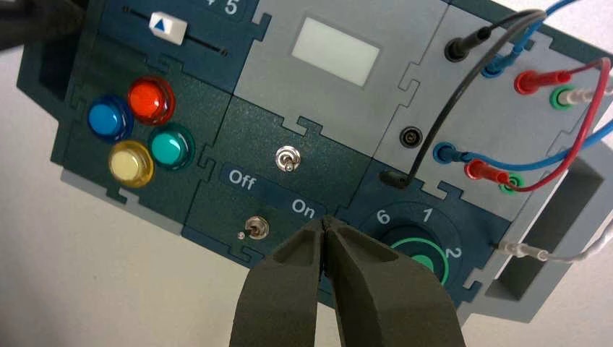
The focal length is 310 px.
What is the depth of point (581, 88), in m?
0.18
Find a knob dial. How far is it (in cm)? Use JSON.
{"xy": [423, 249], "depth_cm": 18.7}
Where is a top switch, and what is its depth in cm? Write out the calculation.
Location: (288, 158)
Opposite edges: (287, 145), (287, 171)
Apparent span = 171 - 145 = 26 px
Real span ≈ 1.7 cm
Distance from the camera = focal length * real span / apparent span = 310 * 1.7 / 26 = 20.3 cm
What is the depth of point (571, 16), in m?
0.21
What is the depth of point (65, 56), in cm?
20.8
